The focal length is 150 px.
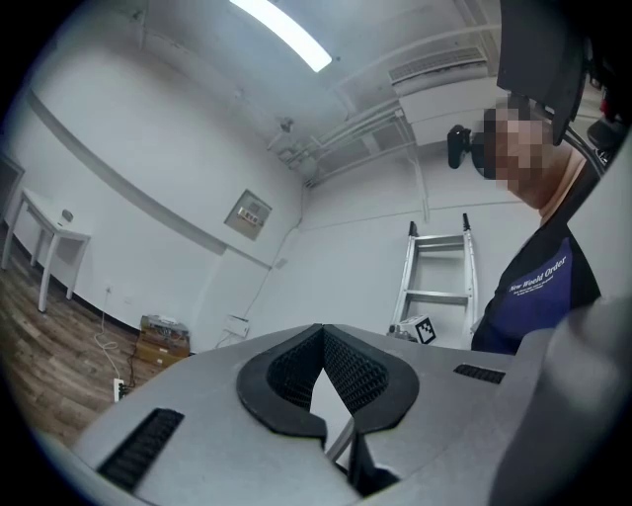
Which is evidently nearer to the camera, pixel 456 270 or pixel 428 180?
pixel 456 270

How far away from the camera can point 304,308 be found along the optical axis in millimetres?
1458

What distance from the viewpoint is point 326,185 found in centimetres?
245.3

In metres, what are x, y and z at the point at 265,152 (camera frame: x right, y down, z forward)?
(-0.852, -1.590, 2.036)

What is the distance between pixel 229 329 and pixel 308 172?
271.3 cm

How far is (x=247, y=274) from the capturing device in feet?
6.324

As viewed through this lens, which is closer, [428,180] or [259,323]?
[428,180]

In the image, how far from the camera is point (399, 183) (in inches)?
56.30

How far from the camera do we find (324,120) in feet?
5.026

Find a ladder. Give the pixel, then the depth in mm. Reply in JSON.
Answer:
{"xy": [434, 277], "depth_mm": 853}

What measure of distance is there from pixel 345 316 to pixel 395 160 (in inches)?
76.52

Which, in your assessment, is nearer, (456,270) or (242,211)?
(456,270)

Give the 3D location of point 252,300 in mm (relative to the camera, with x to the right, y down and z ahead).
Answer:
(-939, 687, 1951)

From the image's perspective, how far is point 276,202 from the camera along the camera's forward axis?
2.217 metres

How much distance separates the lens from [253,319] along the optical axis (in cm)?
193.6

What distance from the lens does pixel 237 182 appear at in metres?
1.783

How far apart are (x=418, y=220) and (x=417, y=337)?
1157mm

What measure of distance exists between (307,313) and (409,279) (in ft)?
3.267
